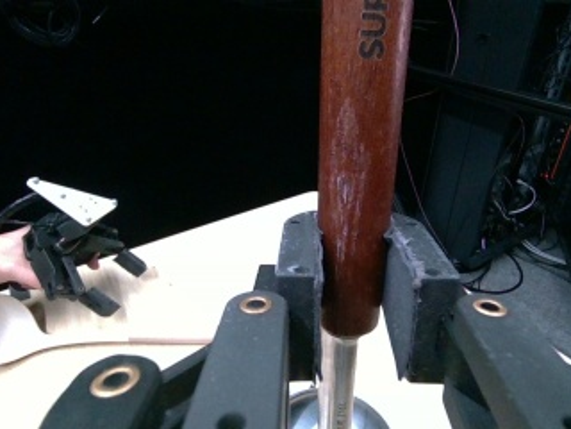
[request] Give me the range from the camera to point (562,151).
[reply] 1.488m, roughly.
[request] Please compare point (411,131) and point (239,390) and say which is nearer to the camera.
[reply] Pretty sure it's point (239,390).
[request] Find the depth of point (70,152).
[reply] 1.087m, roughly.
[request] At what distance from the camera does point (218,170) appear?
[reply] Looks like 1.330m.
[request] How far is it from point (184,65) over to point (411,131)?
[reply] My estimate is 0.866m.
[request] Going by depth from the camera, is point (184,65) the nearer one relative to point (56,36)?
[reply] No.
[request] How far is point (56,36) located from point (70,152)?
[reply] approx 0.291m
